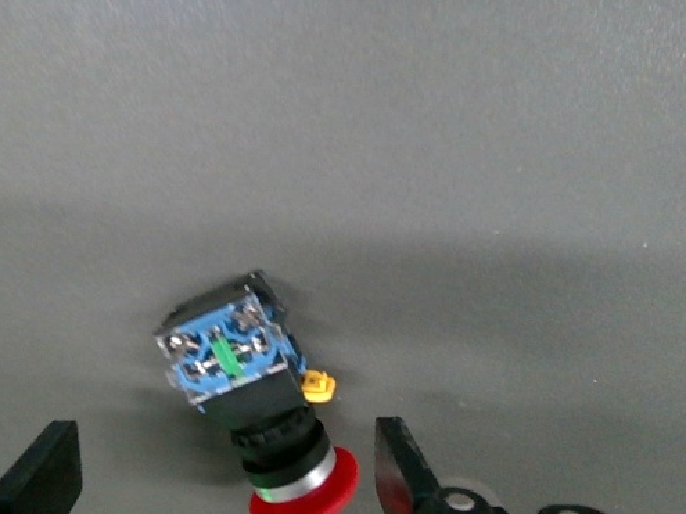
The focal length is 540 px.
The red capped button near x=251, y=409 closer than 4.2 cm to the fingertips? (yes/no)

yes

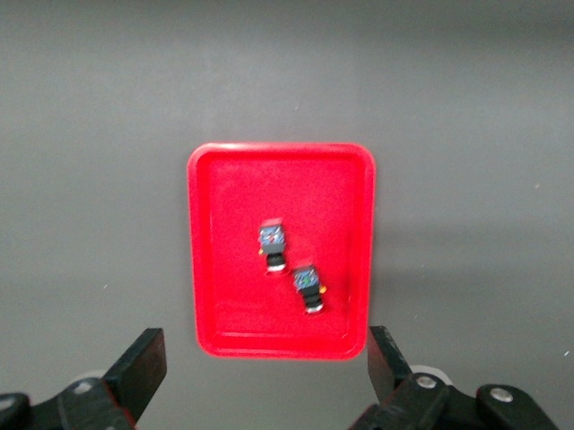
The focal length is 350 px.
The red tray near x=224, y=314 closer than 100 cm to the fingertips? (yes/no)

yes

